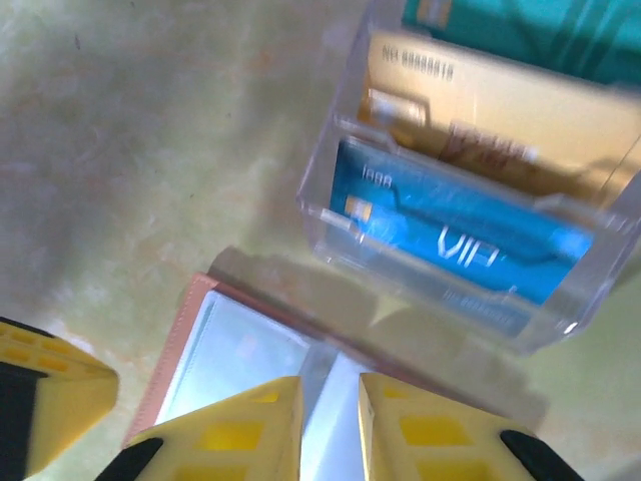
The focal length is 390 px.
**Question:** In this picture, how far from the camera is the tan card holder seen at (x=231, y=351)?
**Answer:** Somewhere near 18.4 cm.

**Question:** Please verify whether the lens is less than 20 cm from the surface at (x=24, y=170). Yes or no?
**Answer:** No.

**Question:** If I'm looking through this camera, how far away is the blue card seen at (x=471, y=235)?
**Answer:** Estimated at 13.6 cm.

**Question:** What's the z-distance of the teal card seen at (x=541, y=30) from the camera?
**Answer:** Its depth is about 12.0 cm.

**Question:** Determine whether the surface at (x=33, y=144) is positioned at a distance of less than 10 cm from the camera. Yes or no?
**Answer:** No.

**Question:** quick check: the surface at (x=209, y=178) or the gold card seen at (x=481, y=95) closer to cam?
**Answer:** The gold card seen at (x=481, y=95) sits closer.

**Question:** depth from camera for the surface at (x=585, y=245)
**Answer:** It's about 11.8 cm away.

